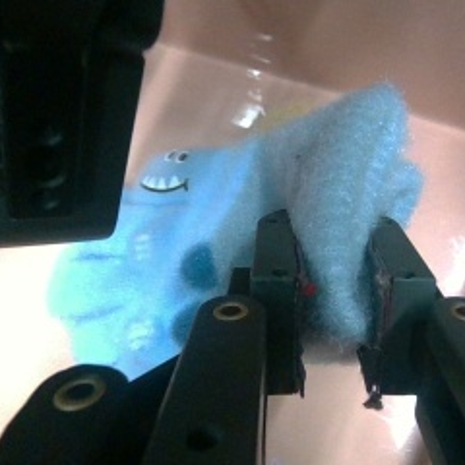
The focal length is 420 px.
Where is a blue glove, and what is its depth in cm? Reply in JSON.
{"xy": [328, 185], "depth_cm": 9.6}
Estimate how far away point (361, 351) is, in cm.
9.2
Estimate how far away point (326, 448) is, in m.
0.145
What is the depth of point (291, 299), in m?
0.077
